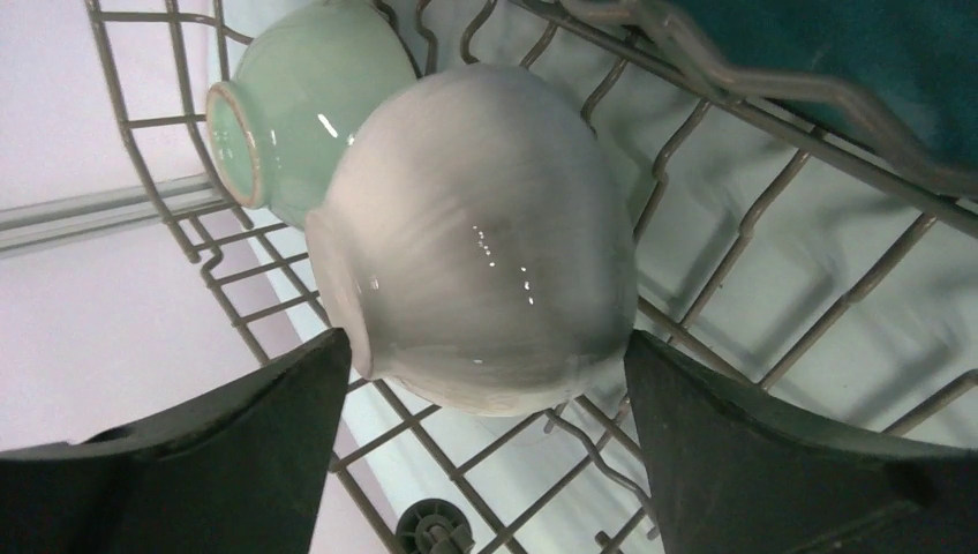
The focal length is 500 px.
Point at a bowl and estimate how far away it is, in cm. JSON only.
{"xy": [469, 245], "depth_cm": 11.6}
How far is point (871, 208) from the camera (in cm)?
11.7
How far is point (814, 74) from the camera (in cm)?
11.0
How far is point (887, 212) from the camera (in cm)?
11.5
